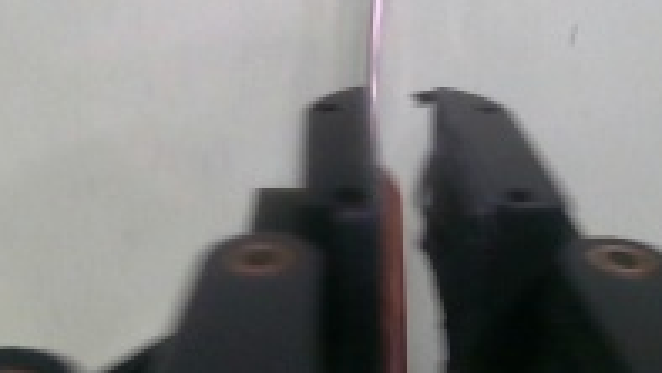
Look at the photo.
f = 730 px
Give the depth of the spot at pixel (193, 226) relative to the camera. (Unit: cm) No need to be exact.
approximately 13 centimeters

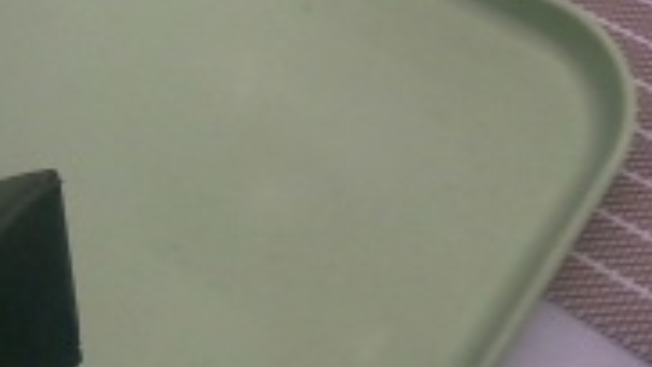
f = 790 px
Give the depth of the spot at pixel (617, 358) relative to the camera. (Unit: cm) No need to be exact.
approximately 17 centimeters

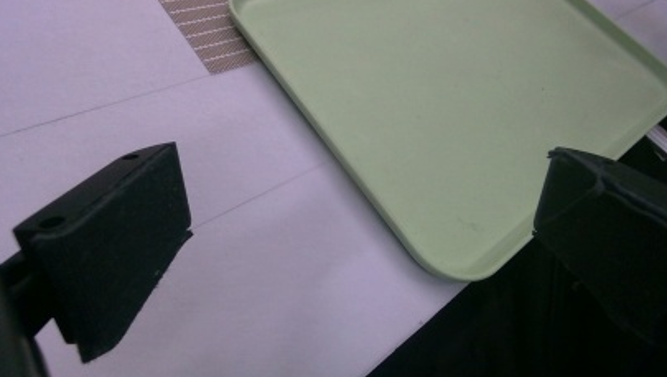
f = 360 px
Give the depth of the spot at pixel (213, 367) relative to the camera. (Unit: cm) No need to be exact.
approximately 16 centimeters

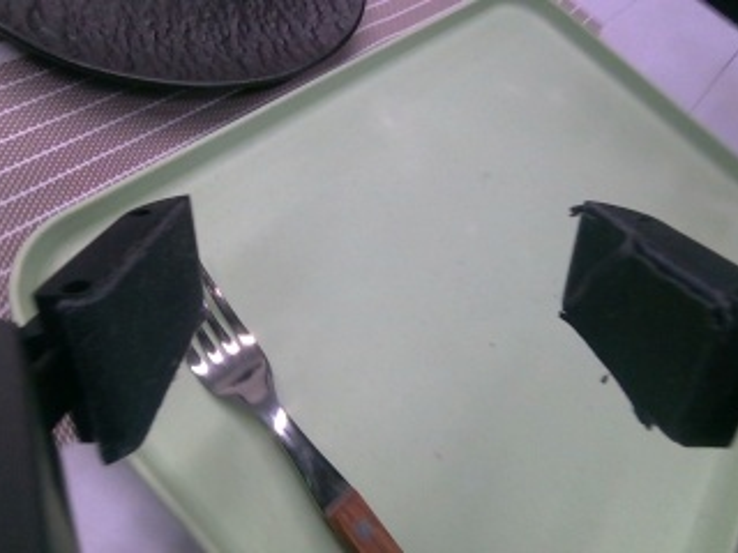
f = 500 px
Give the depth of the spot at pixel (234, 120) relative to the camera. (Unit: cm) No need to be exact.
approximately 23 centimeters

